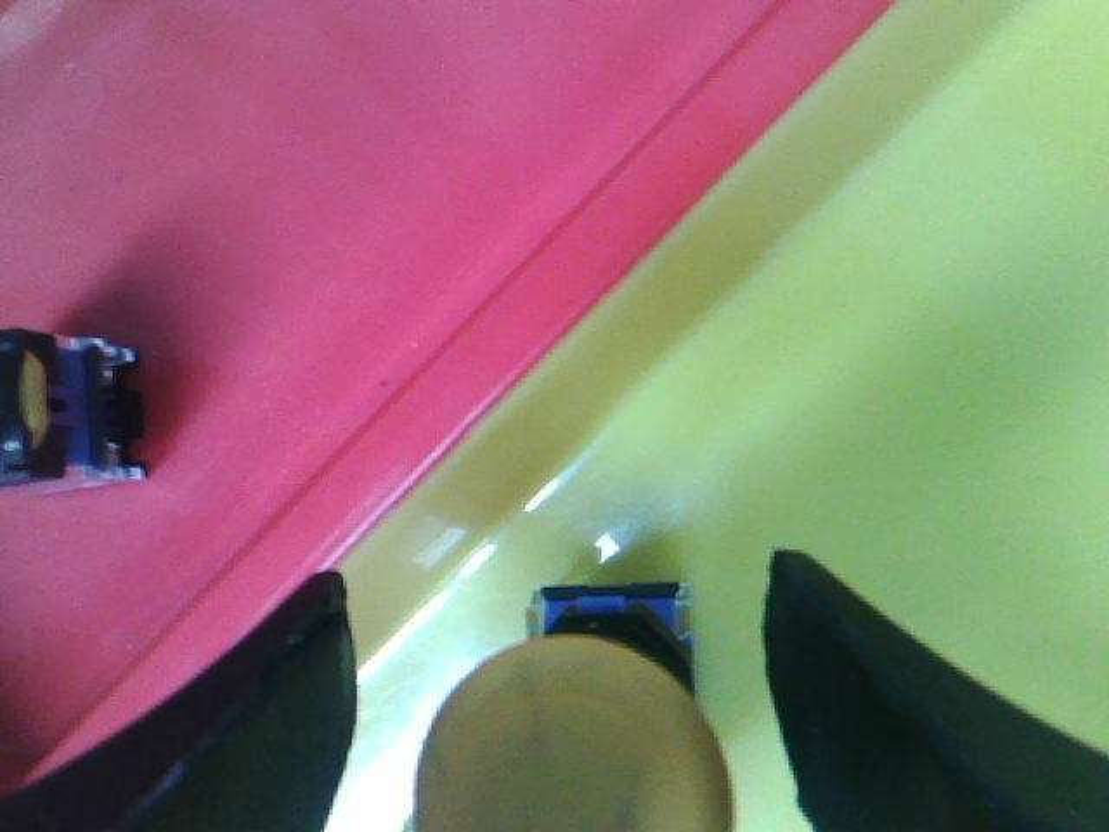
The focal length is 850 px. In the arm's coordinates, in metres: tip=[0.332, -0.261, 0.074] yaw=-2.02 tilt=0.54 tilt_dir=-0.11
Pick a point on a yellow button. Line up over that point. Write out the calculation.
Yellow button: pixel (576, 737)
Going straight down, the gripper lands at: (571, 630)
Gap right in the picture: about 0.003 m
Gap up in the picture: about -0.011 m
Picture right, in the arm's axes = (cos(yaw), sin(yaw)) = (cos(-2.02), sin(-2.02)) = (-0.434, -0.901)
Picture up, in the arm's axes = (-sin(yaw), cos(yaw)) = (0.901, -0.434)
Move = gap right * picture right + gap up * picture up = 0.003 * (-0.434, -0.901) + (-0.011) * (0.901, -0.434) = (-0.011, 0.002) m
New position = tip + move = (0.332, -0.261) + (-0.011, 0.002) = (0.321, -0.259) m
Distance to move = sqrt((-0.011)^2 + 0.002^2) = 0.011 m
Lined up already (within 0.02 m)? 0.011 < 0.02, so yes
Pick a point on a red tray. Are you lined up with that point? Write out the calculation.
Red tray: pixel (349, 208)
Going straight down, the gripper lands at: (571, 630)
Gap right in the picture: about -0.058 m
Gap up in the picture: about 0.084 m
Picture right, in the arm's axes = (cos(yaw), sin(yaw)) = (cos(-2.02), sin(-2.02)) = (-0.434, -0.901)
Picture up, in the arm's axes = (-sin(yaw), cos(yaw)) = (0.901, -0.434)
Move = gap right * picture right + gap up * picture up = -0.058 * (-0.434, -0.901) + 0.084 * (0.901, -0.434) = (0.101, 0.016) m
New position = tip + move = (0.332, -0.261) + (0.101, 0.016) = (0.433, -0.245) m
Distance to move = sqrt(0.101^2 + 0.016^2) = 0.102 m
Lined up (within 0.02 m)? 0.102 >= 0.02, so no
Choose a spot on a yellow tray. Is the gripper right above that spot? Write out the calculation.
Yellow tray: pixel (901, 347)
Going straight down, the gripper lands at: (571, 630)
Gap right in the picture: about 0.056 m
Gap up in the picture: about 0.047 m
Picture right, in the arm's axes = (cos(yaw), sin(yaw)) = (cos(-2.02), sin(-2.02)) = (-0.434, -0.901)
Picture up, in the arm's axes = (-sin(yaw), cos(yaw)) = (0.901, -0.434)
Move = gap right * picture right + gap up * picture up = 0.056 * (-0.434, -0.901) + 0.047 * (0.901, -0.434) = (0.018, -0.071) m
New position = tip + move = (0.332, -0.261) + (0.018, -0.071) = (0.350, -0.332) m
Distance to move = sqrt(0.018^2 + (-0.071)^2) = 0.073 m
Lined up (within 0.02 m)? 0.073 >= 0.02, so no
